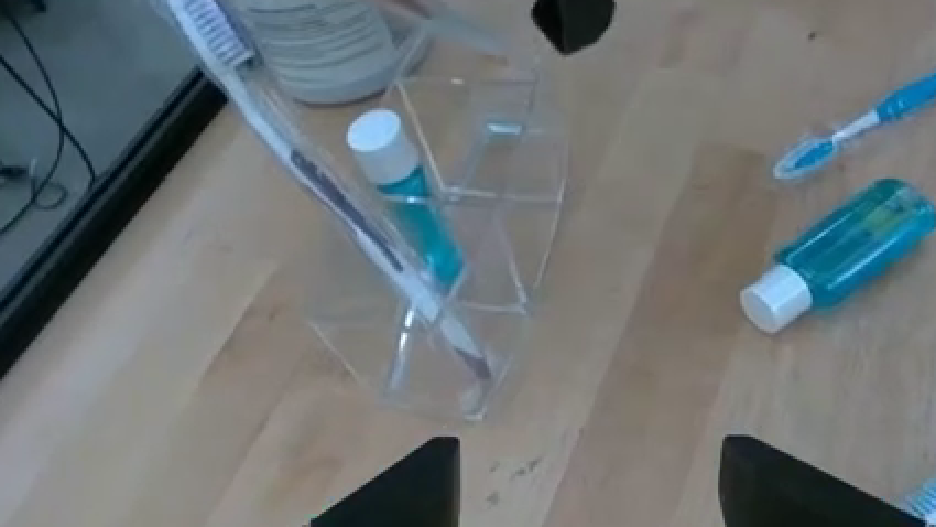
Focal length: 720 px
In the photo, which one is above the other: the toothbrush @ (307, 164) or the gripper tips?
the toothbrush @ (307, 164)

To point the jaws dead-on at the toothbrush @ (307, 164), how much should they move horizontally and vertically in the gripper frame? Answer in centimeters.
left by 9.2 / up by 2.4

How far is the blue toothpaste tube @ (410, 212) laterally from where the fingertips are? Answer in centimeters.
left by 5.8

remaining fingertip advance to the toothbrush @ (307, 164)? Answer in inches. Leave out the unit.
7.0

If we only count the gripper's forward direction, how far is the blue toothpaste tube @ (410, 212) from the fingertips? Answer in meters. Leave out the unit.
0.208

